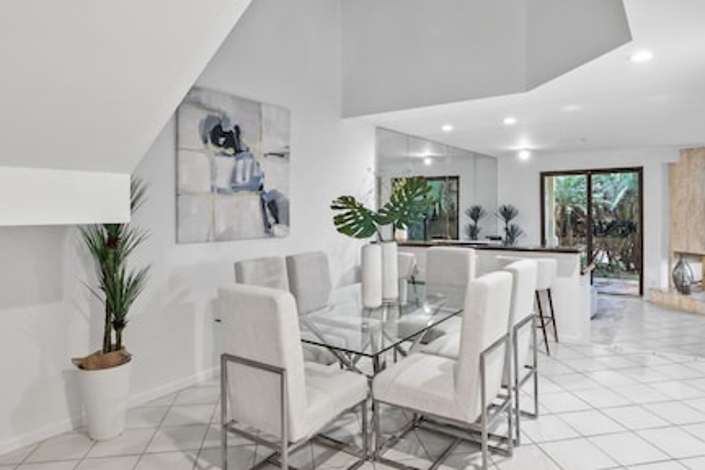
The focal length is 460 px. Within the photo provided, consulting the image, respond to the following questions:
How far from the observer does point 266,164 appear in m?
4.17

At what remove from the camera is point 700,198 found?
7127 mm

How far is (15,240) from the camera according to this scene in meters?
2.70

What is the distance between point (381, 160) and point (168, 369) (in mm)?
3425

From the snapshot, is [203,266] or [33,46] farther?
[203,266]

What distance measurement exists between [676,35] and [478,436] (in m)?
2.63

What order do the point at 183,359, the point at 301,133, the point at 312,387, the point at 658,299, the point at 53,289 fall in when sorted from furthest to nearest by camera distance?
the point at 658,299 > the point at 301,133 > the point at 183,359 > the point at 53,289 > the point at 312,387

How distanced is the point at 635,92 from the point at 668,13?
176cm

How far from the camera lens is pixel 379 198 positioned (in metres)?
5.78

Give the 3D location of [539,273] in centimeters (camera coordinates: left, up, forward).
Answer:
(-160, -32, 395)

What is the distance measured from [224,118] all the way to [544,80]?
264cm

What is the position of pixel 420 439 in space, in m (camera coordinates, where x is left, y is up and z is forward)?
(-0.39, -1.17, 2.75)

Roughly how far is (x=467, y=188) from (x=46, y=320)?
21.2 ft

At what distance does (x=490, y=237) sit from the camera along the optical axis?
861cm

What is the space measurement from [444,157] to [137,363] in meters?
5.27

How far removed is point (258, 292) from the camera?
6.72ft

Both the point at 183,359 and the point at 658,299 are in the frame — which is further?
the point at 658,299

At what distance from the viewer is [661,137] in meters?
6.45

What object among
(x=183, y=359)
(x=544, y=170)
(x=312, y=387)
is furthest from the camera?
(x=544, y=170)

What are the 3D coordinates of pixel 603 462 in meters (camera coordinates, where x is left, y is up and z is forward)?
(-1.31, -1.18, 2.48)

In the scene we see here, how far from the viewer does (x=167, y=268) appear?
3.46 metres

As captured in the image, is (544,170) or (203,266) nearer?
(203,266)

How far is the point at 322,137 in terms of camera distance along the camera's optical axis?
191 inches
